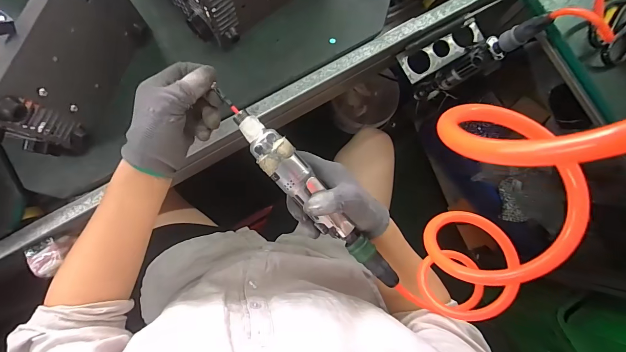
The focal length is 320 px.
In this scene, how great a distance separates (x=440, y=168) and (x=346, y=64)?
2.656 ft

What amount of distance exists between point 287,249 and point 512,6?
1.892 ft

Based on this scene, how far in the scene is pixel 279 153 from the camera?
338mm

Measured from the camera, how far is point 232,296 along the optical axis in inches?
15.86

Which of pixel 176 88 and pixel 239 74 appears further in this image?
pixel 239 74

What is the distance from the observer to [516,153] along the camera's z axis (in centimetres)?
10.6

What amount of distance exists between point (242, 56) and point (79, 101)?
0.22m

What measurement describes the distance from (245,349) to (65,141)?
35.1 cm

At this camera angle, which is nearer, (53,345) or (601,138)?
(601,138)

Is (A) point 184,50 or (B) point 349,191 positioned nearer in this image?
(B) point 349,191

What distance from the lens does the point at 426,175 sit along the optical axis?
1.23 m

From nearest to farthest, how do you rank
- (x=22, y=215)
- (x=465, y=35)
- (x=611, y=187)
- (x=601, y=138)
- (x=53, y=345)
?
(x=601, y=138), (x=53, y=345), (x=22, y=215), (x=465, y=35), (x=611, y=187)

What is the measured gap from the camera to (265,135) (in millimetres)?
341

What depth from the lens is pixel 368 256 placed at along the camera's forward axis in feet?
1.20

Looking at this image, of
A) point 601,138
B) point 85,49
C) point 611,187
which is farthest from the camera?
point 611,187

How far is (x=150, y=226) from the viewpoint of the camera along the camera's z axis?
37.1cm

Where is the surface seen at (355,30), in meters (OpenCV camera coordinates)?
(0.063, -0.218, 0.484)

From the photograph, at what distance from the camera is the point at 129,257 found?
362mm

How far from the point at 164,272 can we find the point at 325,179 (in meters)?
0.36

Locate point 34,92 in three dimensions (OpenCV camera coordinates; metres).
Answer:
(-0.297, -0.089, 0.331)

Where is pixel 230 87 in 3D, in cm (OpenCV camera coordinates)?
(-12.0, -12.7, 46.0)

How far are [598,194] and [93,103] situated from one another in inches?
39.47

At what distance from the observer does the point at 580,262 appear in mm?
887
